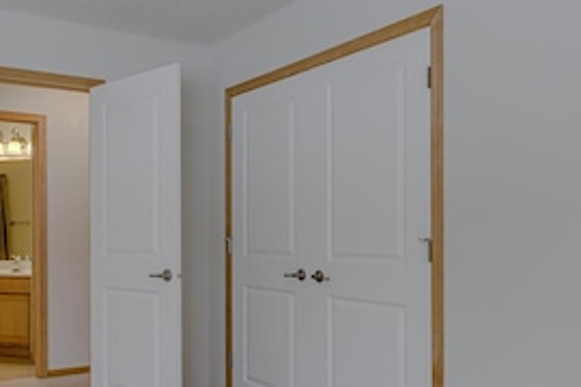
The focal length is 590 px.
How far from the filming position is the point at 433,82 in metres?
2.57

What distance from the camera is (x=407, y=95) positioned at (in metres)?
2.70

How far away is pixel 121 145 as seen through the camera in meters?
3.33

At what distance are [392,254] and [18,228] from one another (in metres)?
4.38

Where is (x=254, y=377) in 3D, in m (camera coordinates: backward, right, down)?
(-3.49, -0.23, 1.11)

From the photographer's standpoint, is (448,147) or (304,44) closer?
(448,147)

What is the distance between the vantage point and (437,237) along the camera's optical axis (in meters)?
2.51

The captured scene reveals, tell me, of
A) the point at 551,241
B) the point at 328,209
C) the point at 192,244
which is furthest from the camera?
the point at 192,244

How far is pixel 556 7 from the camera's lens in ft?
7.29

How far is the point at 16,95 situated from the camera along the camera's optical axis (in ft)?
14.4

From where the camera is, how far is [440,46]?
8.41 feet

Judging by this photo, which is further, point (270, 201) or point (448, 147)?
point (270, 201)

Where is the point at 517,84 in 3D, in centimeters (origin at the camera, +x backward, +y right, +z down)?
(-231, 77, -37)

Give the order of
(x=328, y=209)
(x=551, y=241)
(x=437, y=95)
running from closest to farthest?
1. (x=551, y=241)
2. (x=437, y=95)
3. (x=328, y=209)

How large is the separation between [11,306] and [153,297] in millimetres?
2455

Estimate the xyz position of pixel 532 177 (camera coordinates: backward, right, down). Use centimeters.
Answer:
(-224, 80, -4)

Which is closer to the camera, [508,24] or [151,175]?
[508,24]

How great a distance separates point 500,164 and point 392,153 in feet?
1.73

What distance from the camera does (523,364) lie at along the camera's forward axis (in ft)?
7.25

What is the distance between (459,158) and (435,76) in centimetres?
35

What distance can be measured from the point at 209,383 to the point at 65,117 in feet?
7.91

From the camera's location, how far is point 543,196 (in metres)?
2.20

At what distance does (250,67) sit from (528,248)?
2.02 m
